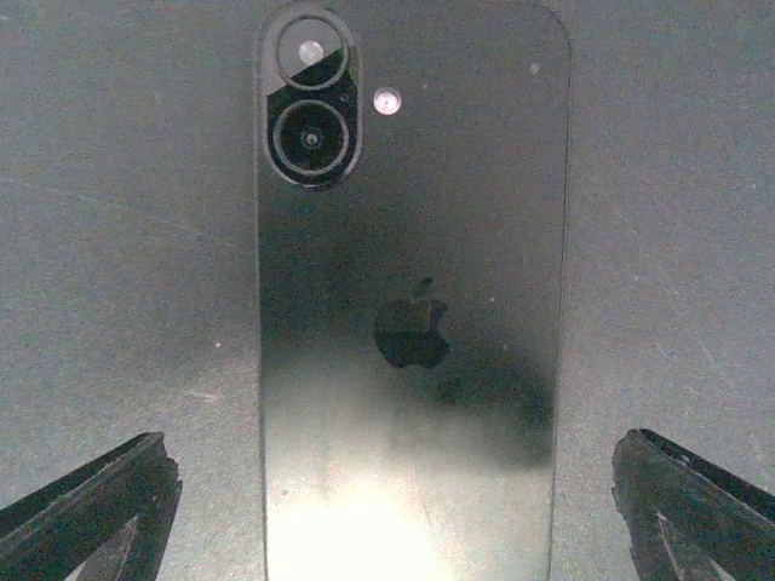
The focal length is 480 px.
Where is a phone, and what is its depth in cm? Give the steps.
Position in the image: (413, 118)
Endpoints: (259, 290), (561, 290)
Span in pixels = 561 − 259 = 302 px
Physical span ≈ 7.4 cm
Depth = focal length × physical span ÷ span in pixels = 480 × 7.4 ÷ 302 = 11.8 cm
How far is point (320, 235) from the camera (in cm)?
11.5
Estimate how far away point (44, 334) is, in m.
0.116
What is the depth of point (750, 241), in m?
0.117
